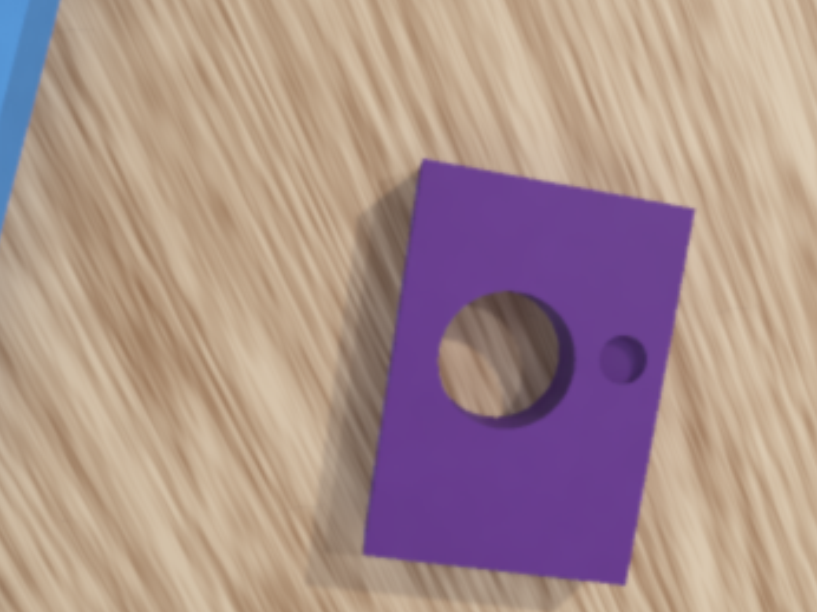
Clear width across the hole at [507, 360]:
5 cm
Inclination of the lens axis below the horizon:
87 degrees
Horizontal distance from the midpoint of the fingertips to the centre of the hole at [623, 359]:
8 cm
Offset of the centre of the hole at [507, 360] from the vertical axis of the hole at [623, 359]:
4 cm
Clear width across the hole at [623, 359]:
2 cm
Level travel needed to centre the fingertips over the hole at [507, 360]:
4 cm
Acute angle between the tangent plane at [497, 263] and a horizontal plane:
0 degrees
